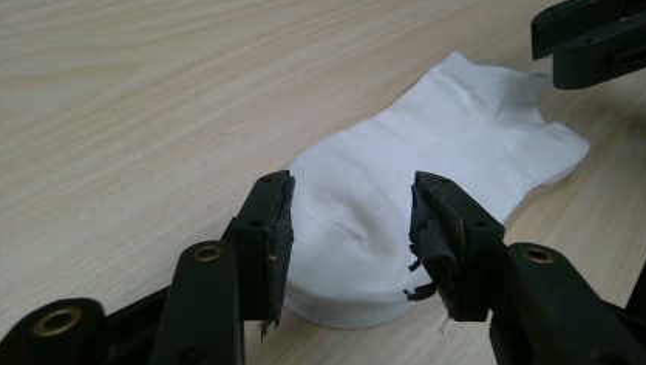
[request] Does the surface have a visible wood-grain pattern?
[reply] Yes, the surface has a visible wood-grain pattern.
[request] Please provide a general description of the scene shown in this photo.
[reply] The photo shows a pale surface with a wood-grain pattern, viewed from a camera mounted near a black gripper. A white fabric item lies on the surface, partly between the two gripper jaws. Another black mechanical part extends into view from the upper right.
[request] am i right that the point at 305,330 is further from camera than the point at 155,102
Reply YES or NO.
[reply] NO.
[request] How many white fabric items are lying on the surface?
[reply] There is one white fabric item on the surface.
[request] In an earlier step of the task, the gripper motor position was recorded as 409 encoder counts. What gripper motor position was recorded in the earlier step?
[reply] 409 encoder counts.
